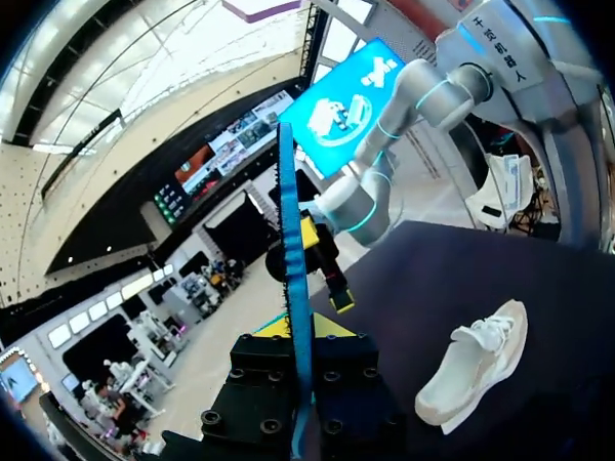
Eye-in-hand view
1. Please determine whether the spot at pixel x=408, y=309 is closer to the camera than the spot at pixel x=147, y=160.
yes
2. Say which is nearer to the lens: the spot at pixel x=431, y=279 or the spot at pixel x=438, y=75.
spot at pixel x=438, y=75
3. The spot at pixel x=241, y=171 — depth, in metres?
6.90
4. How far away from the viewer does the spot at pixel x=199, y=306 sit, in metres?
6.56
5. How far from the spot at pixel x=241, y=171 is the spot at pixel x=438, y=75, in metres?
7.23
6. depth from camera for the spot at pixel x=236, y=328
Use metres.
4.05
7. Work out how far the spot at pixel x=199, y=306 is from the spot at pixel x=147, y=160. Use metres.
5.14
